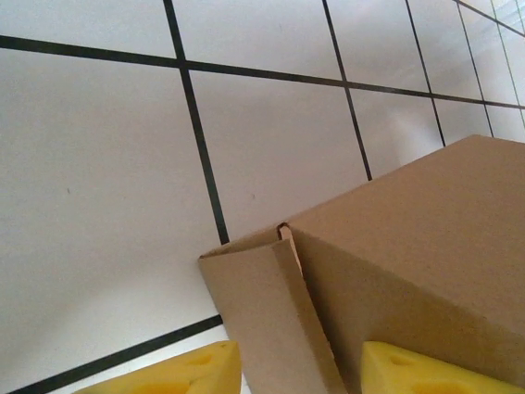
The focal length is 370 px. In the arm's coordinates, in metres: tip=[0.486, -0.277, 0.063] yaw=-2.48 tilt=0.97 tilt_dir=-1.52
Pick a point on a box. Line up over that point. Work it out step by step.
Box: pixel (456, 260)
Where the gripper would land: (300, 358)
Gap right in the picture ≈ 0.020 m
Gap up in the picture ≈ 0.022 m
Picture right, in the arm's axes = (cos(yaw), sin(yaw)) = (cos(-2.48), sin(-2.48)) = (-0.789, -0.614)
Picture up, in the arm's axes = (-sin(yaw), cos(yaw)) = (0.614, -0.789)
Move = gap right · picture right + gap up · picture up = 0.020 · (-0.789, -0.614) + 0.022 · (0.614, -0.789) = (-0.002, -0.030) m
New position = tip + move = (0.486, -0.277) + (-0.002, -0.030) = (0.484, -0.307) m
Length of the move = √((-0.002)² + (-0.030)²) = 0.030 m
Lined up already (within 0.02 m)? 0.030 ≥ 0.02, so no
